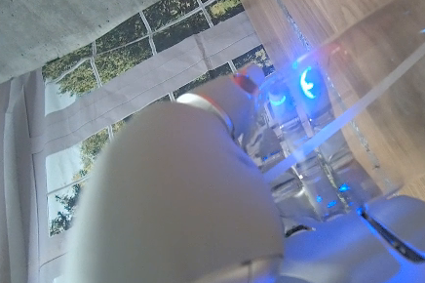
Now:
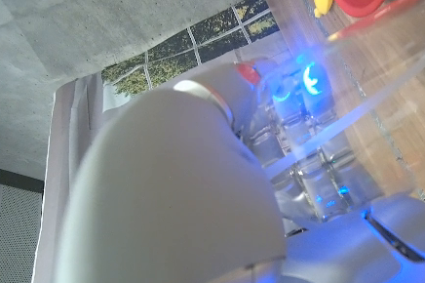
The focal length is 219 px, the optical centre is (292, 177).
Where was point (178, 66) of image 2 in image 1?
[131, 58]
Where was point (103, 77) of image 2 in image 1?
[44, 74]
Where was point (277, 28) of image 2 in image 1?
[242, 8]
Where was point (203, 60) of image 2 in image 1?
[158, 50]
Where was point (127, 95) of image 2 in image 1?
[72, 94]
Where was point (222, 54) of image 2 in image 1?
[180, 40]
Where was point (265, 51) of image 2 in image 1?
[230, 35]
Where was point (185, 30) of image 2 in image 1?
[137, 15]
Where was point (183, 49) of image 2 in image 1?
[136, 37]
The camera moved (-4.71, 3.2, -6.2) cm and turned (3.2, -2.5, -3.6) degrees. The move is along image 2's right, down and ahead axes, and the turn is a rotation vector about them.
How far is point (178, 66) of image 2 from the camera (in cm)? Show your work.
Match in image 1: (131, 58)
Lens distortion: small, but non-square pixels can throw off triangulation
Depth: about 83.5 cm
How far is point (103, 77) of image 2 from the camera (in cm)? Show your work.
Match in image 1: (44, 74)
Lens distortion: small, but non-square pixels can throw off triangulation
Depth: about 88.4 cm
